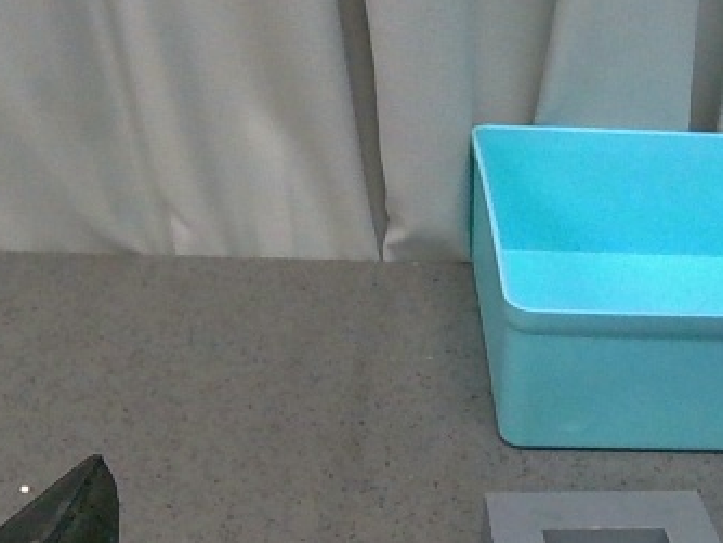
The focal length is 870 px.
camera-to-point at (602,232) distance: 0.658 m
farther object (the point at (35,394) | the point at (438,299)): the point at (438,299)
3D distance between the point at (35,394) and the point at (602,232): 0.417 m
